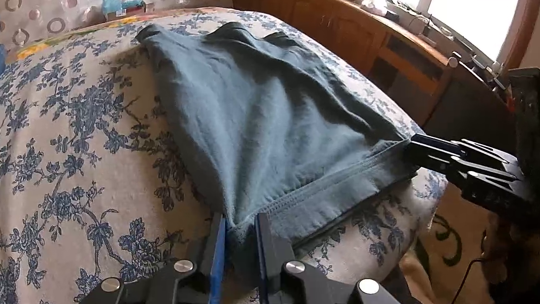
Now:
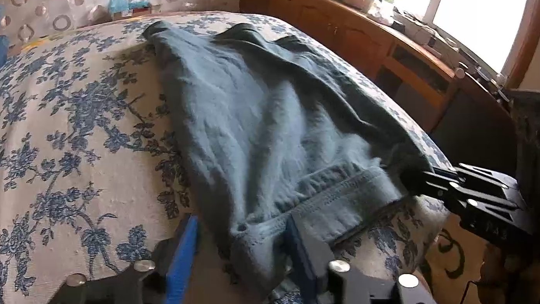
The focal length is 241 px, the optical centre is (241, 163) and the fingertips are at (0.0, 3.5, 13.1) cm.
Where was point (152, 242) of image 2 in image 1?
[151, 233]
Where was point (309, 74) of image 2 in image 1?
[295, 69]
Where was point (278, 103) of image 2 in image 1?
[266, 99]
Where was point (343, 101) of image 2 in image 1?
[330, 94]
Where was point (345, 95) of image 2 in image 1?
[333, 88]
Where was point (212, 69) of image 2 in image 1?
[202, 70]
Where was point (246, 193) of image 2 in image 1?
[236, 185]
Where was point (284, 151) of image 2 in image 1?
[272, 144]
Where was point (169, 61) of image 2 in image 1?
[162, 64]
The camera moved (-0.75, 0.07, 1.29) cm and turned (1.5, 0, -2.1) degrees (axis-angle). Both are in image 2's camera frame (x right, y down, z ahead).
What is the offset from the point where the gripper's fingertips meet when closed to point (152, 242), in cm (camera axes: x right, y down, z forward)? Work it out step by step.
Match in image 1: (151, 233)
Lens distortion: small
Without the rotation = (151, 233) rotated by (-1.5, 0, 2.1) degrees = (148, 237)
Disparity in y = 237 - 242 = -5 px, too small to triangulate
Depth: about 11.5 cm
Right of the camera: about -4.6 cm
Down from the camera: about 4.1 cm
Offset = (right, down, depth) - fingertips = (-4.6, 4.1, 11.5) - (0.0, 3.5, 13.1) = (-4.6, 0.6, -1.6) cm
If I closed now, would that point be between the fingertips? maybe
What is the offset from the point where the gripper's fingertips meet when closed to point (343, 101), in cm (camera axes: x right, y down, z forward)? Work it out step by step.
Match in image 1: (330, 94)
Lens distortion: too large to triangulate
Depth: about 20.2 cm
Right of the camera: about 9.4 cm
Down from the camera: about -5.7 cm
Offset = (right, down, depth) - fingertips = (9.4, -5.7, 20.2) - (0.0, 3.5, 13.1) = (9.4, -9.2, 7.1) cm
If I closed now, would that point be between the fingertips? no
